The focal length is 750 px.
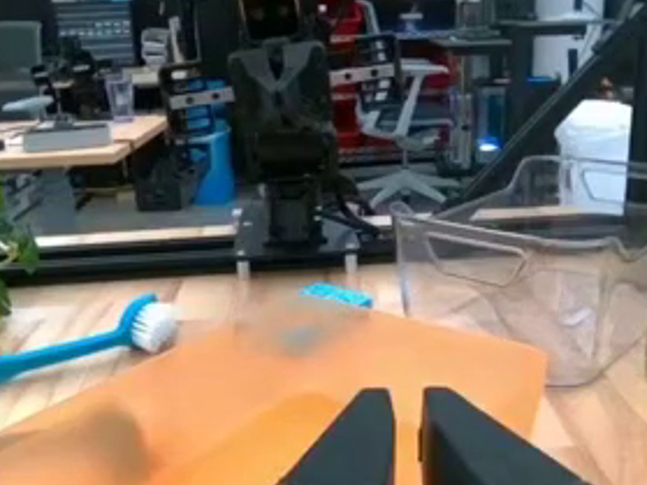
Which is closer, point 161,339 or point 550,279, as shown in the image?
point 550,279

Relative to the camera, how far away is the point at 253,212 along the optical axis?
34.20 inches

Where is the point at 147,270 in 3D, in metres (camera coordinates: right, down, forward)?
(-0.177, 0.029, 0.764)

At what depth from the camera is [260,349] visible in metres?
0.46

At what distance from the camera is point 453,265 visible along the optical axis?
537mm

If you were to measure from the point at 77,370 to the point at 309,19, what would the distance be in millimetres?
319

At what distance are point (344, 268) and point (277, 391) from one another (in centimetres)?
29.0

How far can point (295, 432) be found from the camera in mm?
458

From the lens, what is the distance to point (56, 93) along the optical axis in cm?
233.9

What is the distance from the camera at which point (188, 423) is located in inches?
17.08

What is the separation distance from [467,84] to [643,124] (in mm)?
3292

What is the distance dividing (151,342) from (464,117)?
3.62 m

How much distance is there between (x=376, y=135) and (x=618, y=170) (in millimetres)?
3417

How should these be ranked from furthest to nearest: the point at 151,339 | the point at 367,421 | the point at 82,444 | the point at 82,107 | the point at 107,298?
the point at 82,107 > the point at 107,298 > the point at 151,339 > the point at 82,444 > the point at 367,421

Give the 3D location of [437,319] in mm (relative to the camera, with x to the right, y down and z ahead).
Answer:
(85, 57, 556)

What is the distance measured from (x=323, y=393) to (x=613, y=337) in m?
0.21

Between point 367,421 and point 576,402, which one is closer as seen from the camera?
point 367,421

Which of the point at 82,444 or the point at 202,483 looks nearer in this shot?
the point at 82,444

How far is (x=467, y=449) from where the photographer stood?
0.271 ft

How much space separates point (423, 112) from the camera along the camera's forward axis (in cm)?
413.8

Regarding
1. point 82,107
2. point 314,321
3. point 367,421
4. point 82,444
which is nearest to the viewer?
point 367,421

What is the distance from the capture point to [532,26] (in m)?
3.70

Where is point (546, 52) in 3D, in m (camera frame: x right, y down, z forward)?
(1.131, -0.958, 3.843)
